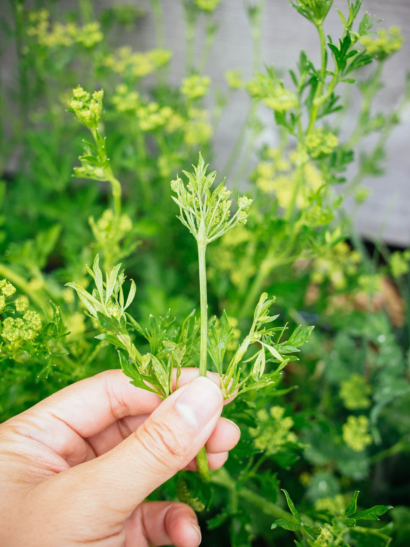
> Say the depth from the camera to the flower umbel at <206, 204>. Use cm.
Roughly 19.9 centimeters from the viewpoint.
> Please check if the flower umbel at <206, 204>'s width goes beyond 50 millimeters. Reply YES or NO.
NO
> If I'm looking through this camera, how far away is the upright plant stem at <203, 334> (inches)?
The depth is 7.8 inches.
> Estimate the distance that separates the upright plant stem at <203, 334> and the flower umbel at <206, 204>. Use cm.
About 5.2 centimeters, straight-line.
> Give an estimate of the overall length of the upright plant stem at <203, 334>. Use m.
My estimate is 0.103 meters.
